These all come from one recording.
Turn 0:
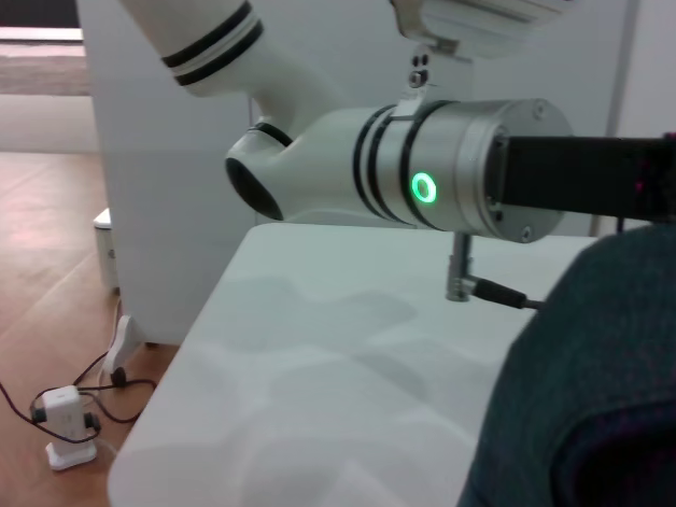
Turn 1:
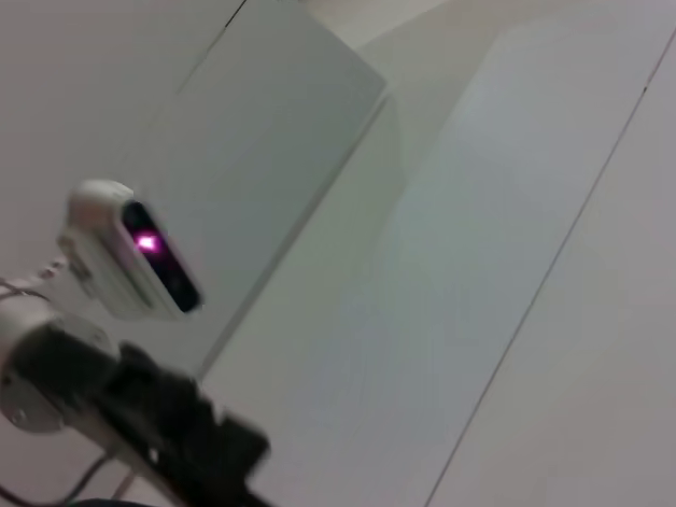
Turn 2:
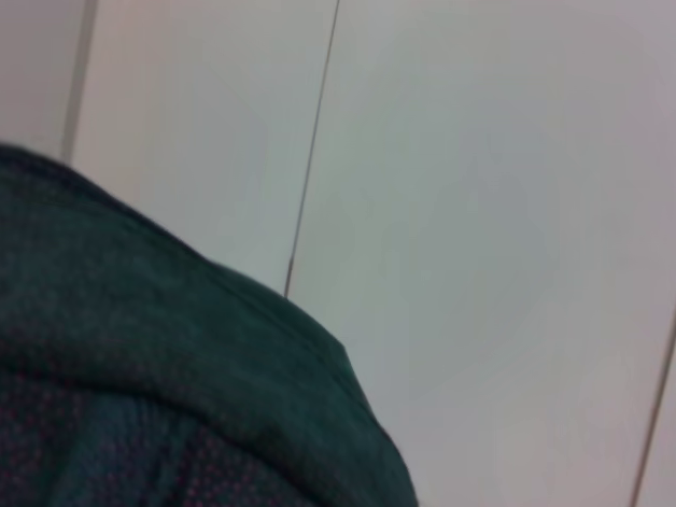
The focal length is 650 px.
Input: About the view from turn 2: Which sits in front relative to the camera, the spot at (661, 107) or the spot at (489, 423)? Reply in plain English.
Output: Weighing the spot at (661, 107) against the spot at (489, 423) for camera distance, the nearer is the spot at (661, 107).
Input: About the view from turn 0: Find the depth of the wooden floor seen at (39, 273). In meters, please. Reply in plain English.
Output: In camera coordinates, the wooden floor seen at (39, 273) has a depth of 2.12 metres.
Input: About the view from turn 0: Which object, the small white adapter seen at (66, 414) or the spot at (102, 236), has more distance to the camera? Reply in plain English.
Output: Checking the small white adapter seen at (66, 414) against the spot at (102, 236), the farther from the camera turns out to be the spot at (102, 236).
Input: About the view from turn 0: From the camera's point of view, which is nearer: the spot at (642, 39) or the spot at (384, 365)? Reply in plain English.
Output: Of the spot at (642, 39) and the spot at (384, 365), the one in front from the camera's view is the spot at (384, 365).
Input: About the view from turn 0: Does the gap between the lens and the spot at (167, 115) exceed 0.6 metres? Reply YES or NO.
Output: YES.
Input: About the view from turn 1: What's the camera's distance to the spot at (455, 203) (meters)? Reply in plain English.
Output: The spot at (455, 203) appears at a camera distance of 0.94 metres.
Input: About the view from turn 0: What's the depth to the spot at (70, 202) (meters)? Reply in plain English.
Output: The spot at (70, 202) has a depth from the camera of 2.66 metres.
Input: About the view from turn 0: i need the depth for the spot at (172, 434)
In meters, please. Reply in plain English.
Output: The camera depth at the spot at (172, 434) is 0.41 metres.
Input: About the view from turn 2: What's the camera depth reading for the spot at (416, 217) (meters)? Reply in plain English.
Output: The spot at (416, 217) has a depth from the camera of 0.57 metres.
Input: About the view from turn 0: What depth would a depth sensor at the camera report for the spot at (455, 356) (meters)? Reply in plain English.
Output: The camera sees the spot at (455, 356) at a depth of 0.49 metres.
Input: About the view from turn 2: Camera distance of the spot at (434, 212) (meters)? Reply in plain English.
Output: The spot at (434, 212) sits 0.55 metres from the camera.
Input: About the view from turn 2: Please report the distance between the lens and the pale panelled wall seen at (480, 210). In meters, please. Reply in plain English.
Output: In camera coordinates, the pale panelled wall seen at (480, 210) has a depth of 0.52 metres.
